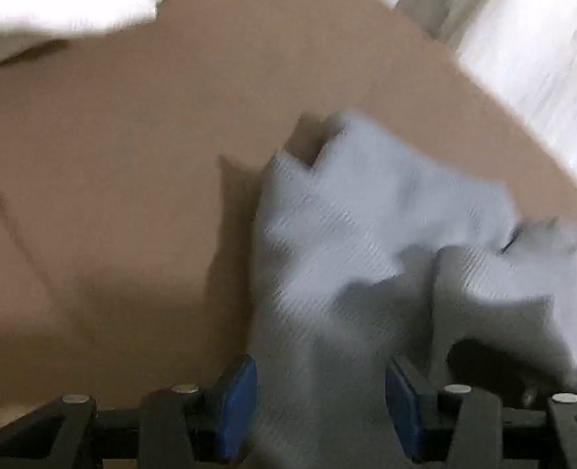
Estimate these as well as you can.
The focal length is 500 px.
what is distance of the spot at (288, 288) to the camera
0.19 metres
Who's farther from the camera here, the spot at (92, 282) or the spot at (510, 431)?
the spot at (92, 282)
Can you tell how far the spot at (475, 3) is from the camera?
0.69 metres
Of the spot at (200, 346) and the spot at (96, 388), which one is farther from the camera?
the spot at (200, 346)
What's the straight distance from the spot at (475, 3) over to the spot at (96, 388)?
0.77 metres
How far off is the spot at (92, 282) from the spot at (200, 346)?
0.05 metres
The spot at (115, 254) to the spot at (510, 431), how far?
0.16 metres
What's the distance from my viewpoint to the spot at (115, 254)?
0.20 metres
